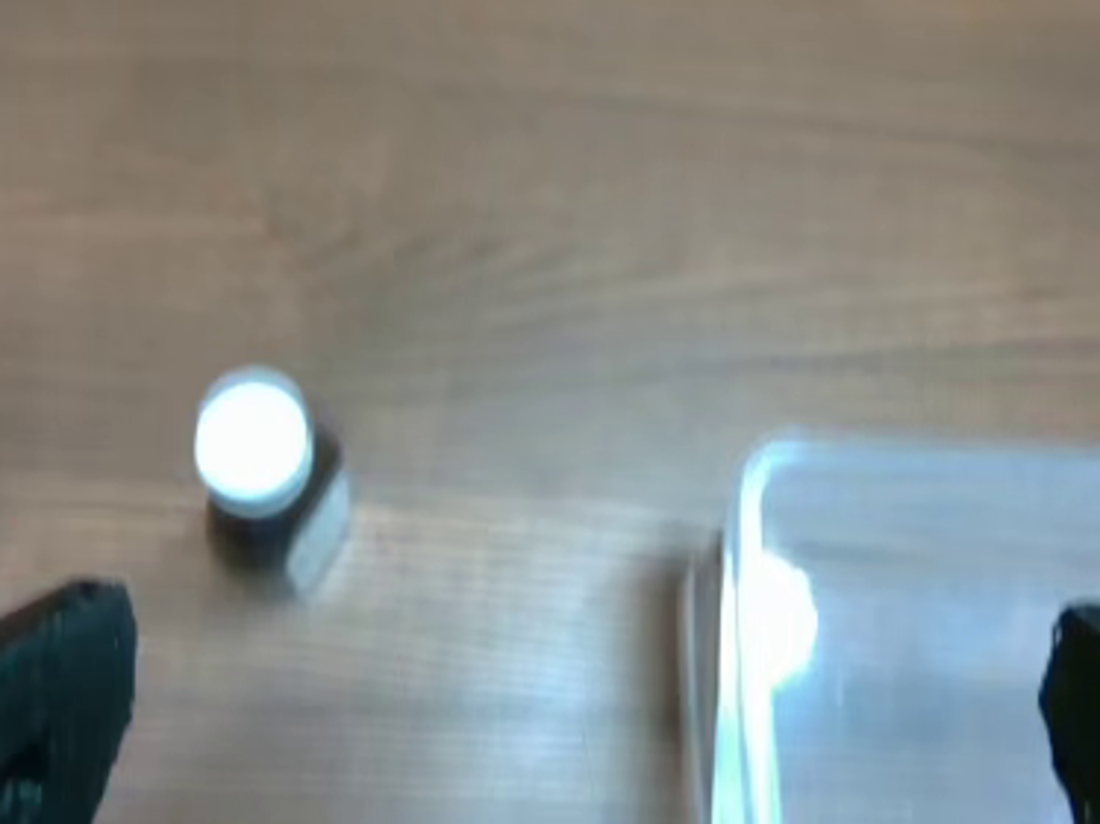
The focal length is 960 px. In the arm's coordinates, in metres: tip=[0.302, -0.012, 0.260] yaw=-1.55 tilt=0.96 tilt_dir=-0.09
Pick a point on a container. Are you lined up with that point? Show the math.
Container: pixel (898, 563)
Where the gripper would land if it went straight down: (456, 756)
Gap right in the picture ≈ 0.174 m
Gap up in the picture ≈ 0.073 m
Picture right, in the arm's axes = (cos(yaw), sin(yaw)) = (cos(-1.55), sin(-1.55)) = (0.021, -1.000)
Picture up, in the arm's axes = (-sin(yaw), cos(yaw)) = (1.000, 0.021)
Move = gap right × picture right + gap up × picture up = 0.174 × (0.021, -1.000) + 0.073 × (1.000, 0.021) = (0.077, -0.172) m
Goal = tip + move = (0.302, -0.012) + (0.077, -0.172) = (0.379, -0.184) m
Distance to move = √(0.077² + (-0.172)²) = 0.188 m
Lined up (within 0.02 m)? 0.188 ≥ 0.02, so no
